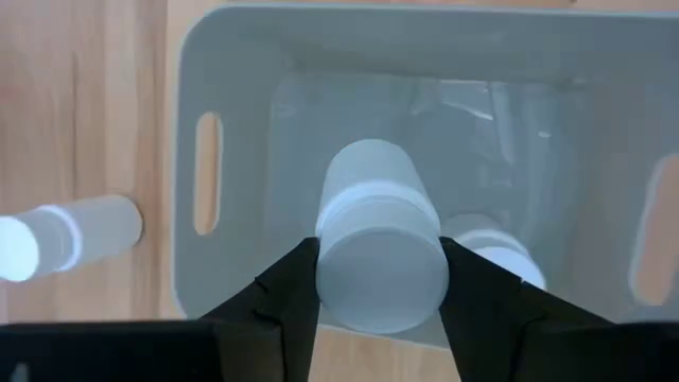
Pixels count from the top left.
I'm trying to figure out if the cap @ (x=373, y=278) or the spot at (x=514, y=80) is closer to the camera. Which? Answer: the cap @ (x=373, y=278)
Depth-wise, which is further back, the white pill bottle @ (x=377, y=249) or the spot at (x=613, y=240)? Answer: the spot at (x=613, y=240)
Give the depth of the spot at (x=563, y=31) relative to the camera. In millimeters, please. No need to be exact. Don't use digits. Answer: one hundred fifteen millimetres
Distance of the spot at (x=141, y=267) from the lens? In millimeters, please. No need to be exact. Don't use digits. Answer: two hundred fifty millimetres
Tell me which of the spot at (x=65, y=236) and the spot at (x=422, y=27) sits nearer to the lens. Answer: the spot at (x=422, y=27)
